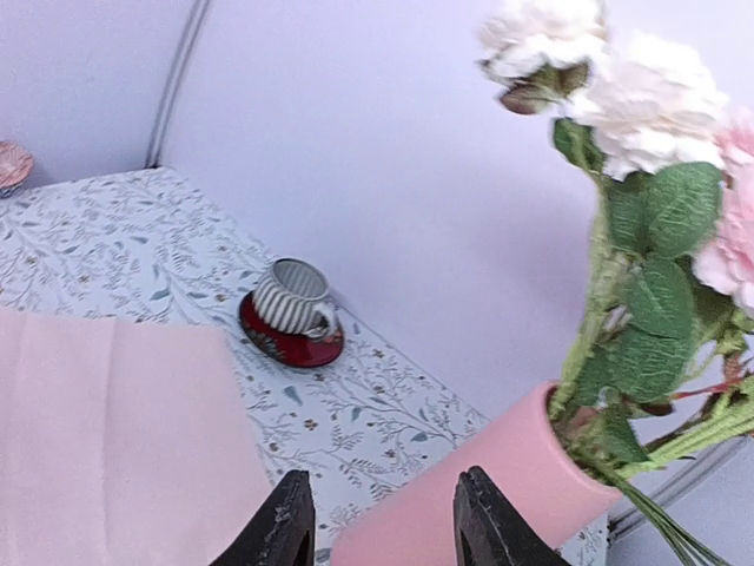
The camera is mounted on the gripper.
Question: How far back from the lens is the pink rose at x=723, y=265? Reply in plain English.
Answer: Estimated at 10.6 cm.

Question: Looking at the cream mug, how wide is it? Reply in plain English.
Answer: Just about 10.8 cm.

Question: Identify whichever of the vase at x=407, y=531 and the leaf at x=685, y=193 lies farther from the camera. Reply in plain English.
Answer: The vase lies farther out.

